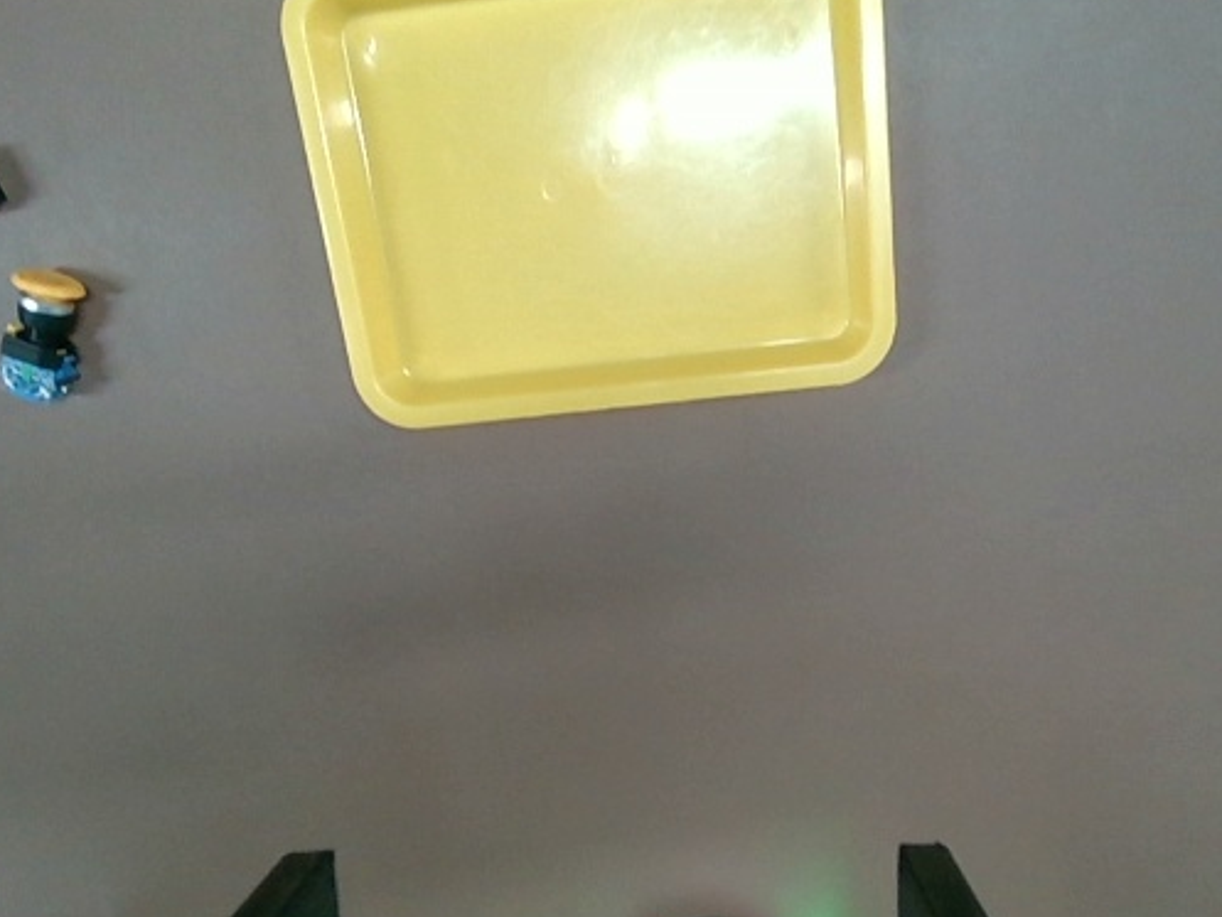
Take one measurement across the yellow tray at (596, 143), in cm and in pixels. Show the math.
Physical size ~ 33.1 cm
Edge pixels: (317, 195), (887, 135)
Size in the image = sqrt((887 - 317)**2 + (195 - 135)**2) = 573 px
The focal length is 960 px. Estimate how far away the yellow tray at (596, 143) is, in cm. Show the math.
Distance = focal length * physical size / size in the image = 960 * 33.1 / 573 = 55.5 cm
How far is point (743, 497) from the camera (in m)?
0.628
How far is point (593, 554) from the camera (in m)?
0.643
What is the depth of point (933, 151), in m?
0.560
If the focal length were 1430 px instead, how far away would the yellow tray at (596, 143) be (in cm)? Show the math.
Distance = focal length * physical size / size in the image = 1430 * 33.1 / 573 = 82.6 cm
